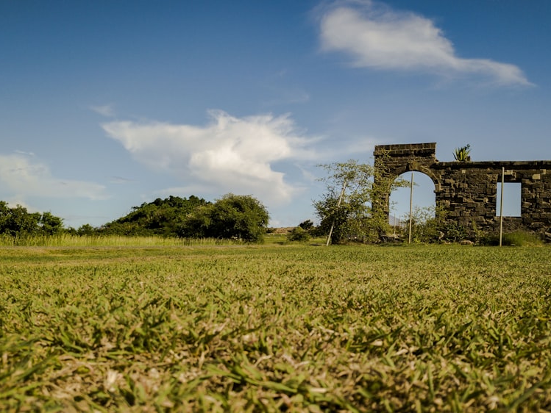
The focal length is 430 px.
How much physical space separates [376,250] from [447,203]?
39.3 feet

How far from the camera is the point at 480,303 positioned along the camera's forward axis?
243cm

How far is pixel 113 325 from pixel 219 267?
9.03 ft

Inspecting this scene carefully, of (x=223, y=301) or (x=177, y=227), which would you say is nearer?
(x=223, y=301)

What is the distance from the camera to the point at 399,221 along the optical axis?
22082mm

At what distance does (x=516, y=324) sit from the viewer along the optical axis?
75.1 inches

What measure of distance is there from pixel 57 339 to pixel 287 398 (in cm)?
93

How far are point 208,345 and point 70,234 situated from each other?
19317mm

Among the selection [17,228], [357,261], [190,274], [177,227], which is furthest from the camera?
[177,227]

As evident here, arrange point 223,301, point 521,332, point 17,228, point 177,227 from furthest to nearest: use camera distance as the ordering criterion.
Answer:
point 177,227, point 17,228, point 223,301, point 521,332

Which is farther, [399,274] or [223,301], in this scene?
[399,274]

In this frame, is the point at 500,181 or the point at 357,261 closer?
the point at 357,261

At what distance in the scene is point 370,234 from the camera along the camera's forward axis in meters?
20.6

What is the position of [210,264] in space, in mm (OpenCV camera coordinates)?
(-740, 668, 4864)

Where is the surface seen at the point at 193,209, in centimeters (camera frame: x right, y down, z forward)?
(-547, 18, 2848)

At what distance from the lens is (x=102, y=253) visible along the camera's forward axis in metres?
12.0

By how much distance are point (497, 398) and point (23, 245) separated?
1765cm

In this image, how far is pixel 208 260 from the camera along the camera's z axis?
6113 millimetres

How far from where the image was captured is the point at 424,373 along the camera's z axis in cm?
124

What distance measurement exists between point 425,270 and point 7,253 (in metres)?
11.0

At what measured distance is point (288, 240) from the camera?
79.8ft

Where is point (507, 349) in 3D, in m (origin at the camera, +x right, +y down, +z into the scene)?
(0.83, 0.51, 1.55)

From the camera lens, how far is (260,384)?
1.13 metres
